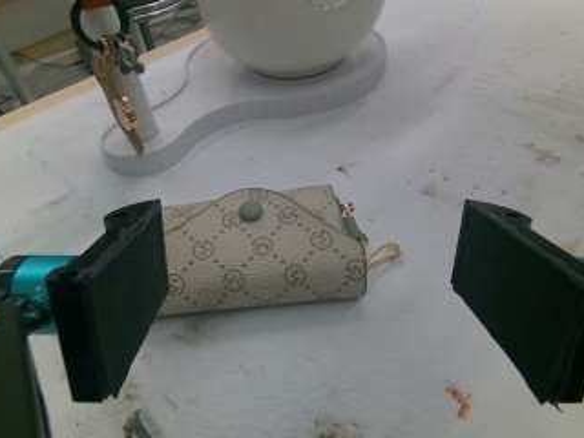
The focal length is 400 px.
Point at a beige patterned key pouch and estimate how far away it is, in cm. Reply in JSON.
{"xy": [265, 247], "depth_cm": 16.3}
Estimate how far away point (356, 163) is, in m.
0.241
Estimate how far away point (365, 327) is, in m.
0.164
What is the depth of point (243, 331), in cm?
16.9
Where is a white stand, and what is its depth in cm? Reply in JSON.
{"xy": [229, 95], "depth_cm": 29.0}
